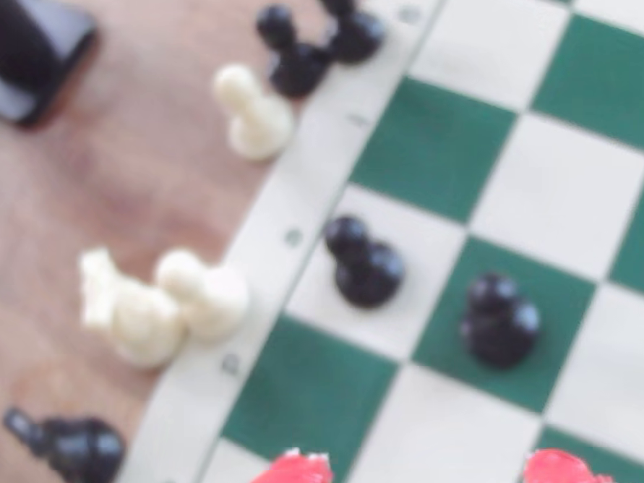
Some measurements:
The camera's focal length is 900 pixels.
What's the depth of point [112, 474] in this frame (mm)? Format: JSON
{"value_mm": 226}
Tell me the distance from the viewpoint to point [609, 343]. (in mm) Format: JSON
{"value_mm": 207}
90 millimetres: is point [268, 382] farther than that from the camera? Format: JSON
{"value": true}
If you measured from the camera, how much farther would point [80, 99] be than point [570, 139] (mm)? Format: JSON
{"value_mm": 52}
Is point [43, 66] nearer to the camera than point [397, 361], or the other way round? Format: JSON
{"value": "point [397, 361]"}
Estimate the distance that separates point [43, 66] and point [609, 343]. (in mm) Format: JSON
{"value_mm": 202}
